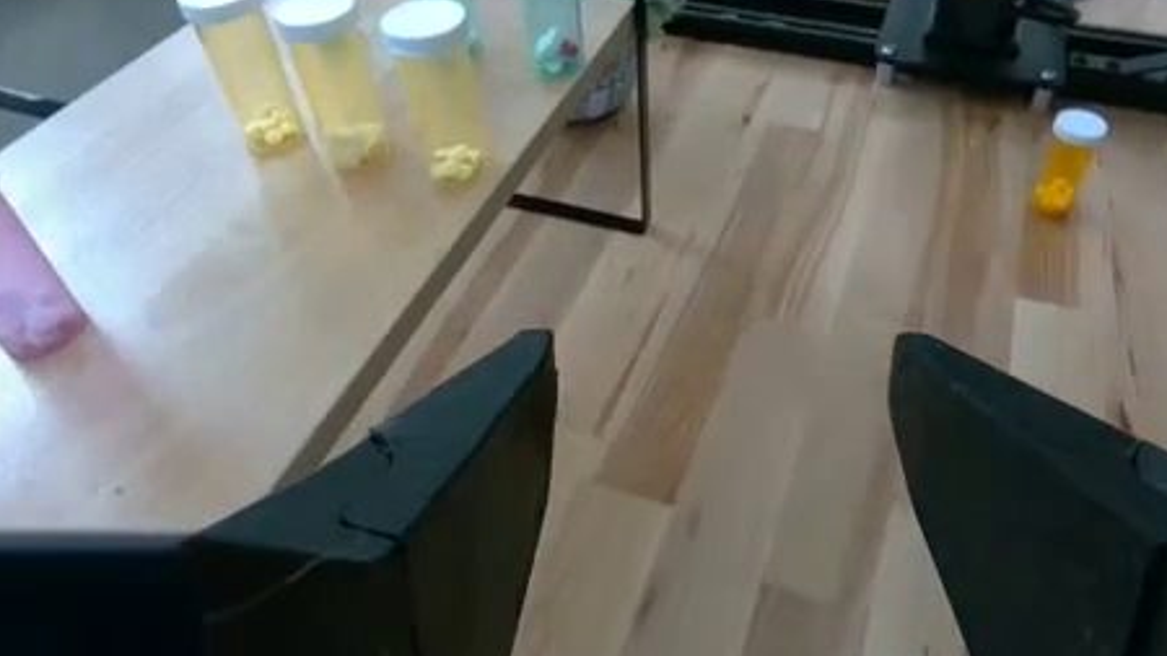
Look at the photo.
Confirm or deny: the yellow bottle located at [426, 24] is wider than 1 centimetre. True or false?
True.
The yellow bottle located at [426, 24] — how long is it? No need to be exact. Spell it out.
Six centimetres.
